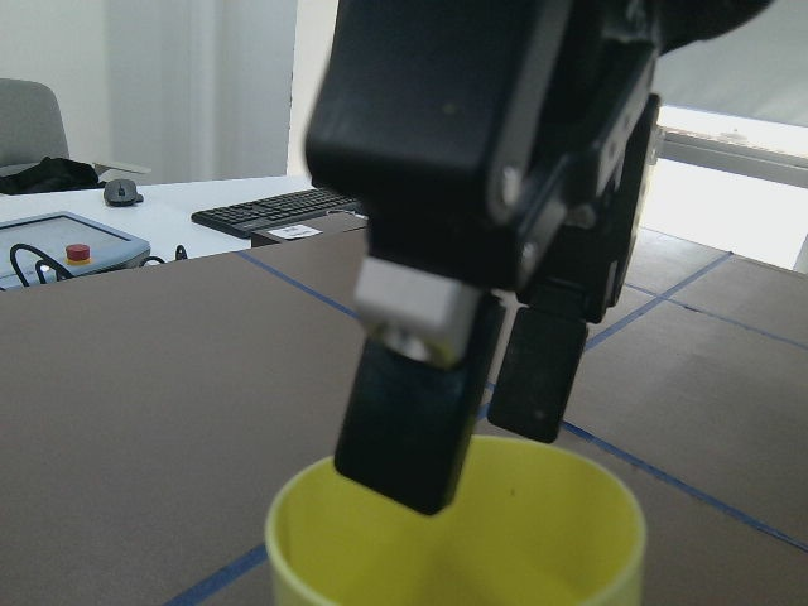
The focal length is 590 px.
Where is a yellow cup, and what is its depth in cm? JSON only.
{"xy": [539, 527], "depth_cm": 14.6}
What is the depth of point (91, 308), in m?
0.536
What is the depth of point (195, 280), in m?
0.627
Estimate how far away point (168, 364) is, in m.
0.471
